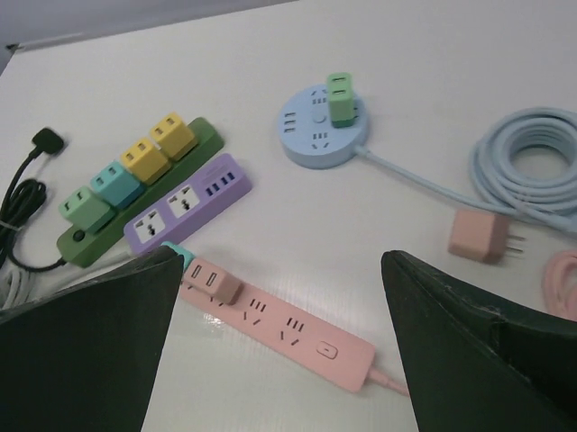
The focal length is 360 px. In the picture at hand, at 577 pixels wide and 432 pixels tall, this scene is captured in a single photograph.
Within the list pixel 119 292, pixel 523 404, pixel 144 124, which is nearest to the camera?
pixel 523 404

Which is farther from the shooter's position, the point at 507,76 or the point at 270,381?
the point at 507,76

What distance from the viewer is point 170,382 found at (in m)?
0.357

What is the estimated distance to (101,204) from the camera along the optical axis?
407 millimetres

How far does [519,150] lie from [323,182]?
207mm

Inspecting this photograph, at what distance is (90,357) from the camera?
0.083m

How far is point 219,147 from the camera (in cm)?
47.2

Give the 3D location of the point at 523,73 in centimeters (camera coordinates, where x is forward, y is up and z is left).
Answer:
(41.3, 16.5, -28.0)

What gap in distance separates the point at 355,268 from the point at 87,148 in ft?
1.473

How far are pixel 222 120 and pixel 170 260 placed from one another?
0.394m

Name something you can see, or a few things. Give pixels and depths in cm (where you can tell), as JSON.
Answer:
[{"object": "pink strip", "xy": [288, 328], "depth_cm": 32.4}, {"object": "loose pink plug", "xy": [482, 237], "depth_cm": 31.9}, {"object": "blue cable", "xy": [531, 166]}]

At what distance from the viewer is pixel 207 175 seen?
42.2cm

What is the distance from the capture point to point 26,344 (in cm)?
6.3

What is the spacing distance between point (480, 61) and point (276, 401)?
0.455 meters

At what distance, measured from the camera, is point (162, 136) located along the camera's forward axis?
406 millimetres

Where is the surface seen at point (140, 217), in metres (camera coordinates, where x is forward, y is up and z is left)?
(0.421, -0.005, 0.174)

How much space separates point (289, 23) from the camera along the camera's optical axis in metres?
0.557

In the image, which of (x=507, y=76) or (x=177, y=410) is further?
(x=507, y=76)
